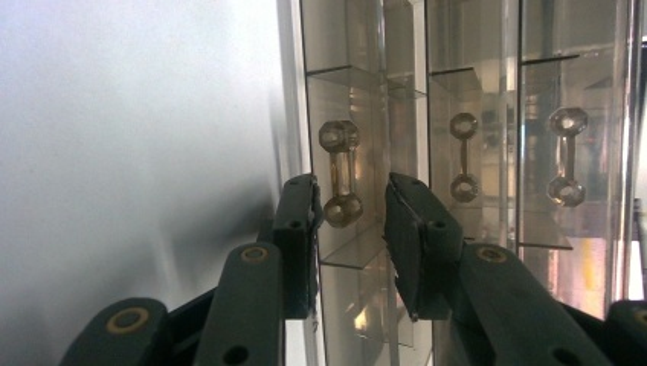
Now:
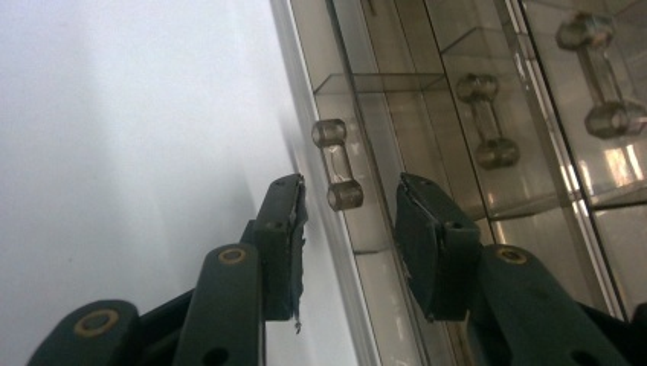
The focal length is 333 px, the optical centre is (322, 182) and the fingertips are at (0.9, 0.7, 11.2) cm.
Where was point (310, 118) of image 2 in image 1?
[295, 103]
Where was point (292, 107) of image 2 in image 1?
[280, 84]
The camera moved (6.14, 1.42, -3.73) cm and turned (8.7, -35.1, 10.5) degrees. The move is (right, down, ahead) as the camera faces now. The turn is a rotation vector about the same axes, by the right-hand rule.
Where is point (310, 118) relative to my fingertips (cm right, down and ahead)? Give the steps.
In image 1: (295, 103)
Lens distortion: small
With the camera's turn undone = (295, 103) rotated by (-8.7, 35.1, -10.5) degrees = (503, 135)
Disparity in x = 503 - 310 = 193 px
Pixels from centre = 503 - 322 = 181 px
Depth = (focal length * move right - pixels from centre * move ahead) / disparity = (333 * 6.14 - 181 * (-3.73)) / 193 = (2044.62 - (-675.13)) / 193 = 2719.75 / 193 = 14.1 cm
Right of the camera = (x - centre x) * depth / focal length = (310 - 322) * 14.1 / 333 = -0.5 cm
Down from the camera = (y - centre y) * depth / focal length = (118 - 182) * 14.1 / 333 = -2.7 cm
Offset = (right, down, depth) - fingertips = (-0.5, -2.7, 14.1) - (0.9, 0.7, 11.2) = (-1.4, -3.4, 2.9) cm
Between the fingers? no
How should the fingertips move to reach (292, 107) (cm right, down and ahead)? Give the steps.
In image 1: (280, 84)
Lens distortion: small
With the camera's turn undone = (280, 84) rotated by (-8.7, 35.1, -10.5) degrees = (480, 121)
Disparity in x = 480 - 292 = 188 px
Pixels from centre = 480 - 322 = 158 px
Depth = (focal length * move right - pixels from centre * move ahead) / disparity = (333 * 6.14 - 158 * (-3.73)) / 188 = (2044.62 - (-589.34)) / 188 = 2633.96 / 188 = 14.0 cm
Right of the camera = (x - centre x) * depth / focal length = (292 - 322) * 14.0 / 333 = -1.3 cm
Down from the camera = (y - centre y) * depth / focal length = (107 - 182) * 14.0 / 333 = -3.2 cm
Offset = (right, down, depth) - fingertips = (-1.3, -3.2, 14.0) - (0.9, 0.7, 11.2) = (-2.2, -3.9, 2.8) cm
Between the fingers? no
